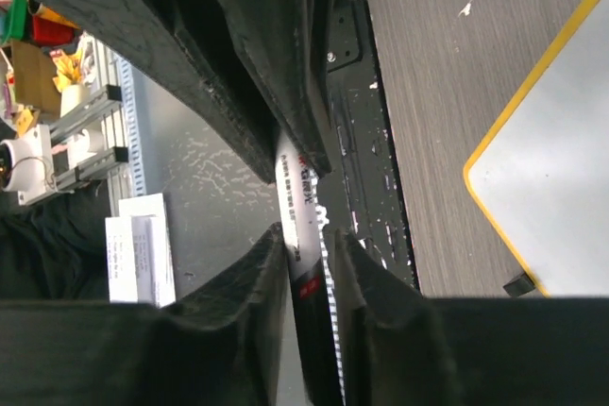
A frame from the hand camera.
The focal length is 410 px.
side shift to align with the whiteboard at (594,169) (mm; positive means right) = 158
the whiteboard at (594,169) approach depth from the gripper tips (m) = 0.070
